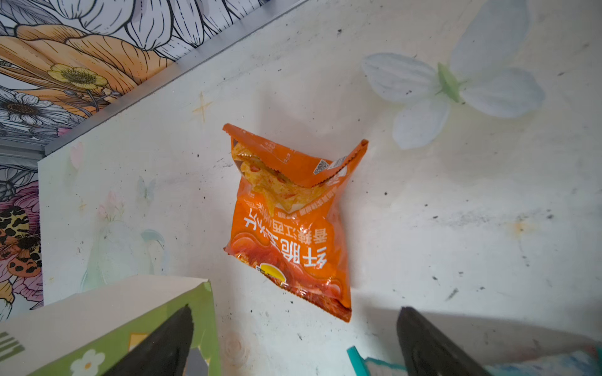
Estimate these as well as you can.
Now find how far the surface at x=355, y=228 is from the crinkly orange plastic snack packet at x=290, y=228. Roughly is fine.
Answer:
7 centimeters.
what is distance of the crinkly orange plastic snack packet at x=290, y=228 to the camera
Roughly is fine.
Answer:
14 centimeters.
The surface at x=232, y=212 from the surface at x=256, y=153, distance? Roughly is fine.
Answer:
10 centimeters.
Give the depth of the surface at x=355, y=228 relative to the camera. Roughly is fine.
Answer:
18 centimeters.
